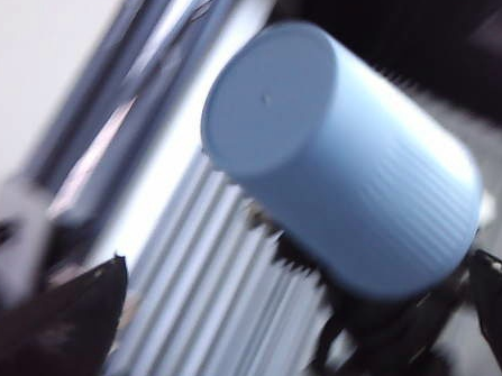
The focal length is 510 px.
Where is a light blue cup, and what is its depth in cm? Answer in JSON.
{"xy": [366, 182], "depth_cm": 17.6}
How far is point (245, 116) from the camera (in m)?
0.186
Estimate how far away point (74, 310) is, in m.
0.105
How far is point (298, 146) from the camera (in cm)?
16.8
